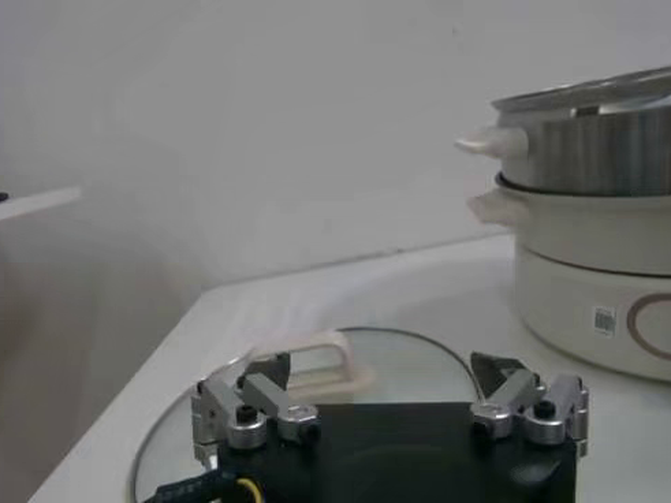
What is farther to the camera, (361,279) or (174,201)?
(174,201)

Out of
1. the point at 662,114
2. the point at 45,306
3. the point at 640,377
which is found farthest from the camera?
the point at 45,306

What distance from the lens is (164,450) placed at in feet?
1.240

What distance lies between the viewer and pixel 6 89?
720 mm

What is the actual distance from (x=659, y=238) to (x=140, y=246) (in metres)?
0.747

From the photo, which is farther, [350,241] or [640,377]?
[350,241]

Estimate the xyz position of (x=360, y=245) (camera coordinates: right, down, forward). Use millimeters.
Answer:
(43, -10, 777)

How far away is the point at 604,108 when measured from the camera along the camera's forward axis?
0.943 ft

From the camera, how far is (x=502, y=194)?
40.0cm

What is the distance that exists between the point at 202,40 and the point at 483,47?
423 mm

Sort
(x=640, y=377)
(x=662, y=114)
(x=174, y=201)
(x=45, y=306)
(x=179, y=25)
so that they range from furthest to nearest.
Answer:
(x=45, y=306), (x=174, y=201), (x=179, y=25), (x=640, y=377), (x=662, y=114)

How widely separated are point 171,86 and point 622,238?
657mm

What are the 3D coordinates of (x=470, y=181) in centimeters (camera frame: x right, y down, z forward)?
(22.4, -11.6, 73.8)

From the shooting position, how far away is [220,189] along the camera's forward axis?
29.79 inches

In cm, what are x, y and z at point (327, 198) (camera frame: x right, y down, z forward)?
(-1.3, -8.7, 75.5)

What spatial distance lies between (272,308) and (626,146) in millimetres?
486

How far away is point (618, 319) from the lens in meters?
0.318

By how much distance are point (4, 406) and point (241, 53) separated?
0.812 metres

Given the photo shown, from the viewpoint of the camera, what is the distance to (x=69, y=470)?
0.378 metres

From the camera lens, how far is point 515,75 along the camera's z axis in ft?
2.254

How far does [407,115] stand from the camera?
2.333 ft

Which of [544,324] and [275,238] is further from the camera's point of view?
[275,238]

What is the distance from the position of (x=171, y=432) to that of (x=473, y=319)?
0.321 metres
